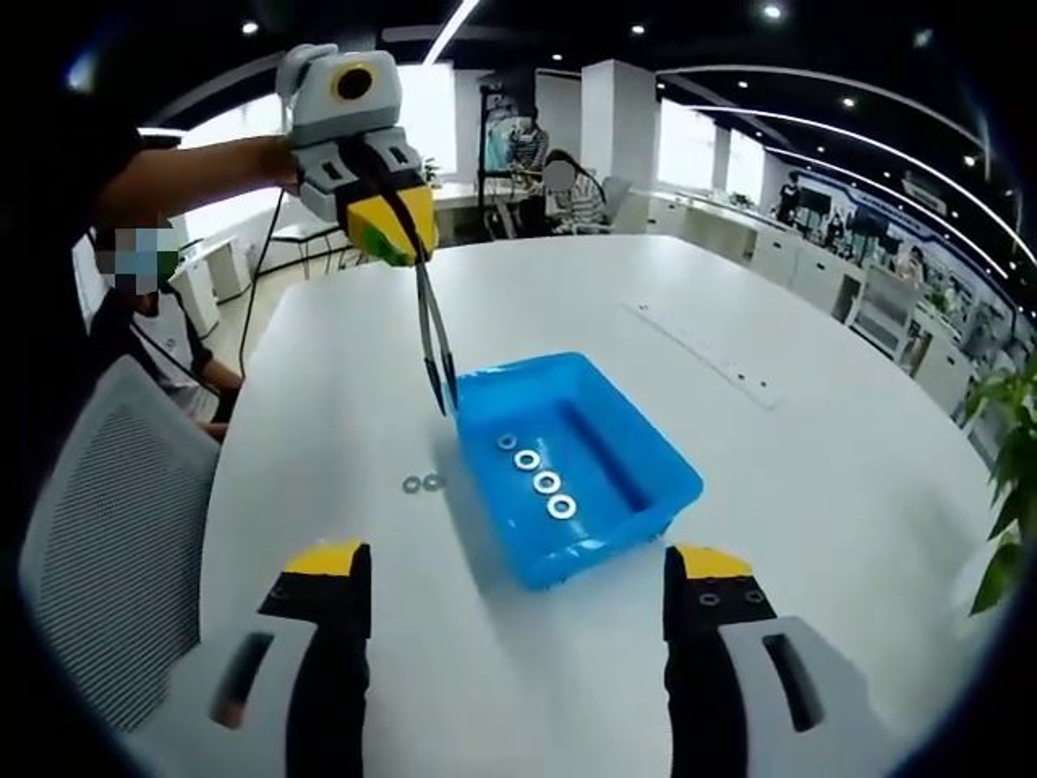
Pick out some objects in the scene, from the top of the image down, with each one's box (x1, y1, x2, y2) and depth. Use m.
- white cabinet: [750, 229, 799, 287]; 1.771 m
- blue plastic tray: [455, 353, 703, 588]; 0.243 m
- metal washer: [514, 449, 541, 472]; 0.266 m
- metal washer: [533, 470, 562, 496]; 0.248 m
- metal washer: [548, 493, 577, 520]; 0.231 m

